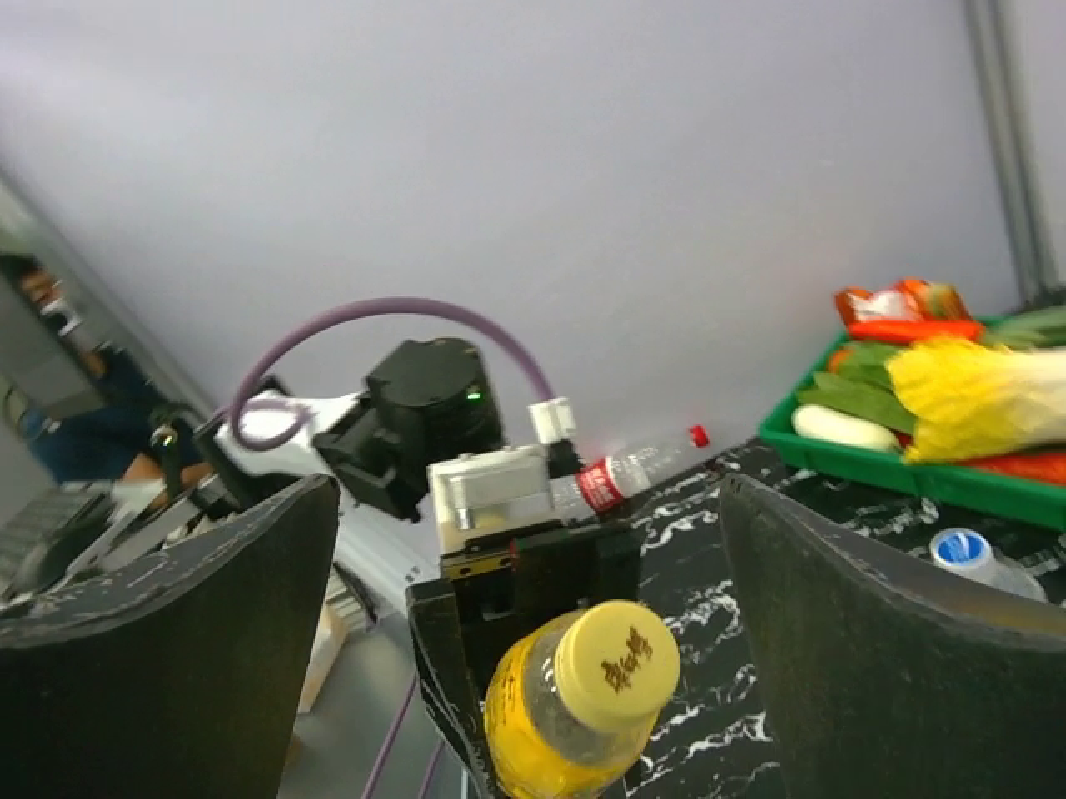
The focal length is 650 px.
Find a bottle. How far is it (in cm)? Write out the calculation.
Position in the image: (645, 465)
Opposite edges: (621, 451), (639, 491)
Span in pixels = sqrt((639 - 621)**2 + (491 - 451)**2) = 44 px
Real span ~ 6.0 cm
Depth = focal length * real span / span in pixels = 650 * 6.0 / 44 = 88.6 cm
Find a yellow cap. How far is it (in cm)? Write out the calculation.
Position in the image: (617, 658)
Opposite edges: (559, 693), (671, 637)
Span in pixels = sqrt((671 - 559)**2 + (693 - 637)**2) = 125 px
Real span ~ 3.2 cm
Depth = focal length * real span / span in pixels = 650 * 3.2 / 125 = 16.6 cm
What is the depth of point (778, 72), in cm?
72.2
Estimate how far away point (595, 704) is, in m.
0.161
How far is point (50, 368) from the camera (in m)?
0.698
